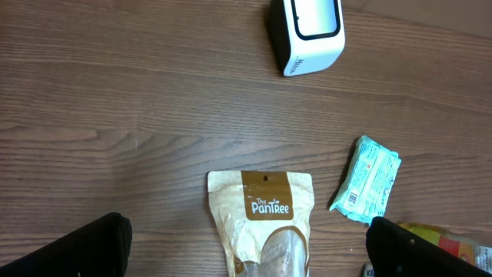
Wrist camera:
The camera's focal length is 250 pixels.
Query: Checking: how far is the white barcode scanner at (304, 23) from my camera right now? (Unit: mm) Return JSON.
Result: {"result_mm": 332}
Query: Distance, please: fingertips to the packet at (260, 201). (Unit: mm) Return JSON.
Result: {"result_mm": 224}
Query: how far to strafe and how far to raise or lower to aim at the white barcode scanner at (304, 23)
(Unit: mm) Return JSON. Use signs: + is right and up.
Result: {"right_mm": 77, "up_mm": 65}
